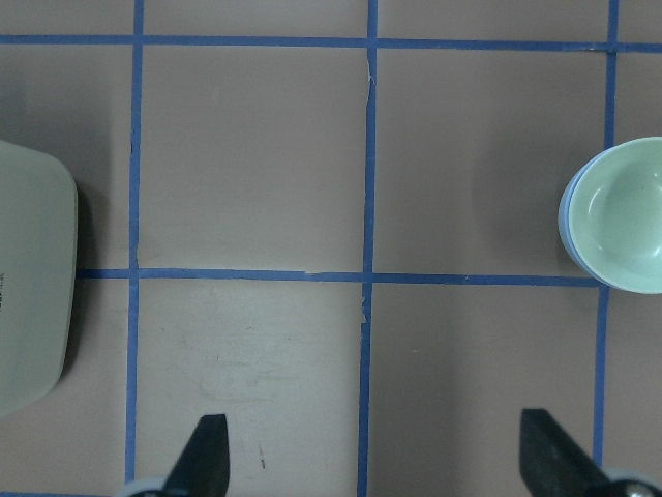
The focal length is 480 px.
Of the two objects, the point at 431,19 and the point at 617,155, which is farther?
the point at 431,19

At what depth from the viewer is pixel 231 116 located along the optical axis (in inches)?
19.31

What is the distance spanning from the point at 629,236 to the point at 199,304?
0.440m

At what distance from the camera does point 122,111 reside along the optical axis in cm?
49.2

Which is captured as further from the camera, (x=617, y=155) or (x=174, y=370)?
(x=174, y=370)

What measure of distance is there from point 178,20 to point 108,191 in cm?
19.0

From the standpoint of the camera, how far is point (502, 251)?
489 mm

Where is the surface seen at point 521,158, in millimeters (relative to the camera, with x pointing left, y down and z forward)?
(-190, -90, 488)

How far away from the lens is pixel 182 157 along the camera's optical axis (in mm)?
492

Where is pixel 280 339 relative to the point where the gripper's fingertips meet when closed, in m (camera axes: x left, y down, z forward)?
(0.068, 0.036, 0.332)

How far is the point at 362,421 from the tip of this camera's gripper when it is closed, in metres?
0.354

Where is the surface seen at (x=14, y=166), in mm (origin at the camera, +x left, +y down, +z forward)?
(275, -70, 408)

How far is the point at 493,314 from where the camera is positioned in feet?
1.607

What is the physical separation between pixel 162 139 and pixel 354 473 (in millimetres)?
397

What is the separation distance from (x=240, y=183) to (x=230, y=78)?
10.9 centimetres

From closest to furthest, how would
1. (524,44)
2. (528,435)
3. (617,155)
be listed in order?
1. (528,435)
2. (617,155)
3. (524,44)

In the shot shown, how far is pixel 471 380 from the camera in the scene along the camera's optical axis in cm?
49.1

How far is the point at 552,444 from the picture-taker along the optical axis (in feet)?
0.405

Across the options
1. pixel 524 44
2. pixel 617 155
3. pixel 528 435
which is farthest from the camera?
pixel 524 44

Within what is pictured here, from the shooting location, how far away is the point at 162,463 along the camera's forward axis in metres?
0.496

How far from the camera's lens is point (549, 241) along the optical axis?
0.490m

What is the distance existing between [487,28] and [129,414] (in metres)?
0.541

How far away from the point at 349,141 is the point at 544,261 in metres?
0.235

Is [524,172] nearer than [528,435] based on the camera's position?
No

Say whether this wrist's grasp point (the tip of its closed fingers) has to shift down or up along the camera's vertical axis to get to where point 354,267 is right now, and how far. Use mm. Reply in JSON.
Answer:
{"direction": "up", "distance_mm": 38}

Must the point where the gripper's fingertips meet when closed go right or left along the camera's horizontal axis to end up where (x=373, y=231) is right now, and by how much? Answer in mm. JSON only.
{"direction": "right", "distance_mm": 27}

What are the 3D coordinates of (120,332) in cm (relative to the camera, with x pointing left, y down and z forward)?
(22.2, 8.8, 49.5)
